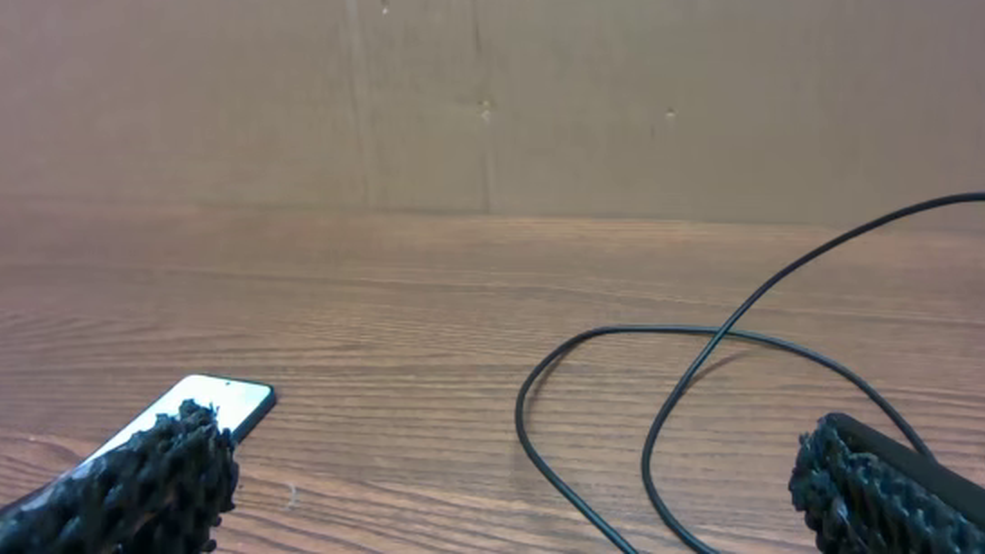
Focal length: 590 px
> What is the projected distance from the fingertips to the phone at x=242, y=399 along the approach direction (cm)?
22.4
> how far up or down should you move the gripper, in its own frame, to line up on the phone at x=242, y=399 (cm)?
18.8 down
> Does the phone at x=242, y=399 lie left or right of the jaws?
left
